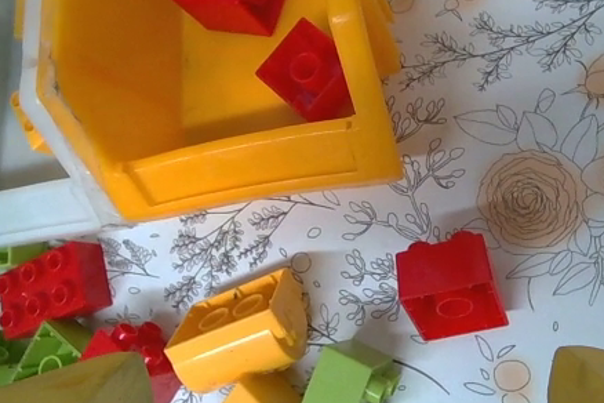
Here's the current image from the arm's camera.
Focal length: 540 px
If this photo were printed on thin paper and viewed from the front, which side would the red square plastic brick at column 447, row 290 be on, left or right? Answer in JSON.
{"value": "right"}
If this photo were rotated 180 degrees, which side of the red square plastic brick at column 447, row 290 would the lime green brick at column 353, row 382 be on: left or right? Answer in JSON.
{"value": "right"}
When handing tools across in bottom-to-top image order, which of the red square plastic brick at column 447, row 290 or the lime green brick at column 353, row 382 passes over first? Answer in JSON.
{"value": "the lime green brick"}
